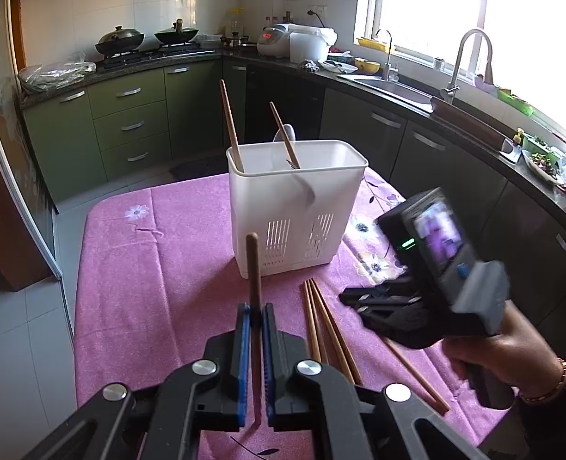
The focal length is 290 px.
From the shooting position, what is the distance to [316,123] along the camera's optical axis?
1244 mm

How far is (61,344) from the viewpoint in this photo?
856 millimetres

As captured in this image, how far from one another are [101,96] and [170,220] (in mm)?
1390

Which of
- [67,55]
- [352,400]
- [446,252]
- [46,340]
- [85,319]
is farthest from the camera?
[67,55]

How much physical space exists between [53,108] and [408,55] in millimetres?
2014

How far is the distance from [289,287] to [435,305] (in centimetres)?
20.4

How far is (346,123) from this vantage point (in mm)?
1112

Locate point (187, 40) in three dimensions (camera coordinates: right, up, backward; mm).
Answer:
(-613, 1323, -1567)

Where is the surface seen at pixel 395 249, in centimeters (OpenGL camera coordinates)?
(8.5, -1.4, -20.2)

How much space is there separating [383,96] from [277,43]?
30.83 inches

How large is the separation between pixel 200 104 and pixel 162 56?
42.9 centimetres

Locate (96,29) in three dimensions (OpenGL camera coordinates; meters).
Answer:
(-1.218, 1.418, -1.268)

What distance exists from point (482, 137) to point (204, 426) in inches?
40.44

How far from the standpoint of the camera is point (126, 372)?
0.795 ft

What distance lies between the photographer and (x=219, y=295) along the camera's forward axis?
0.34 m

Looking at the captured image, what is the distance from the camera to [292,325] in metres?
0.32

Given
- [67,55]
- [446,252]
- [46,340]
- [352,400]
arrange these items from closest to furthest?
[352,400], [446,252], [46,340], [67,55]

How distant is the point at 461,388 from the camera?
0.26 meters

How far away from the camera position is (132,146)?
157.3 cm

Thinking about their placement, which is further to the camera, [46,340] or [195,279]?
[46,340]

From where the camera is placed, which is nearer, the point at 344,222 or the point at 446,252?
the point at 446,252

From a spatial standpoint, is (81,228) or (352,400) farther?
(81,228)

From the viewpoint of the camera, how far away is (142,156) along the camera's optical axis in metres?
1.67
